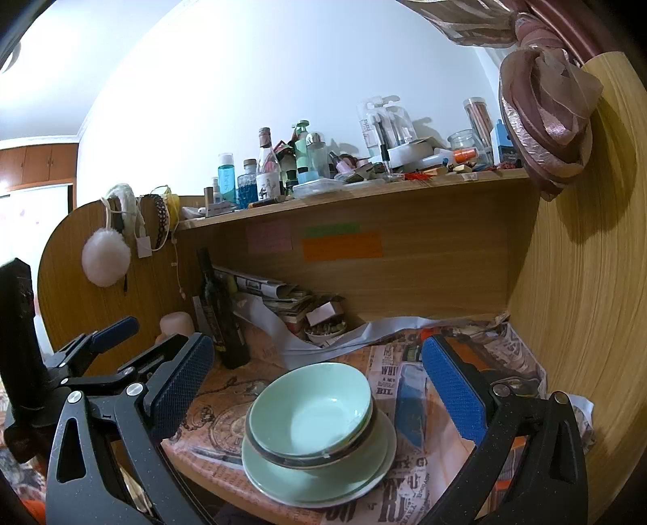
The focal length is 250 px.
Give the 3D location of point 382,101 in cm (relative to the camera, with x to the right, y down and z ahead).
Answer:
(14.9, -37.2, 45.5)

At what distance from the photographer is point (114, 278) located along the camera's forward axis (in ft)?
1.233

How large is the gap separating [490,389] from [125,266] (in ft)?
1.816

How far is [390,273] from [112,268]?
61.2cm

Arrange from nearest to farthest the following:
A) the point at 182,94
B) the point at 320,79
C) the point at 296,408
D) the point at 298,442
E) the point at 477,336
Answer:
1. the point at 298,442
2. the point at 296,408
3. the point at 477,336
4. the point at 320,79
5. the point at 182,94

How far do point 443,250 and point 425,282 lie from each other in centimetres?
8.7

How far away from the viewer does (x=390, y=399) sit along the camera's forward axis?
0.358 meters

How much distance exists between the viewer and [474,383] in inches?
2.73

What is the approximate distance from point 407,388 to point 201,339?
0.392 m

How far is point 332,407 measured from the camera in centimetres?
28.7

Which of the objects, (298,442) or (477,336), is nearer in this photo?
(298,442)

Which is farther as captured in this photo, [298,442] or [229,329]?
[229,329]

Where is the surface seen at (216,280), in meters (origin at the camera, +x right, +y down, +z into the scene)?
(-0.224, 0.028, 0.535)

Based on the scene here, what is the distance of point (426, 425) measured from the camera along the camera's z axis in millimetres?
276

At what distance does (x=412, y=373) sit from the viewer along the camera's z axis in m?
0.422

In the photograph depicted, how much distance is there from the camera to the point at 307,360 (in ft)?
1.725

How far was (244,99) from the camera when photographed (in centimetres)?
63.8

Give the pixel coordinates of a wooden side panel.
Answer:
(586, 323)
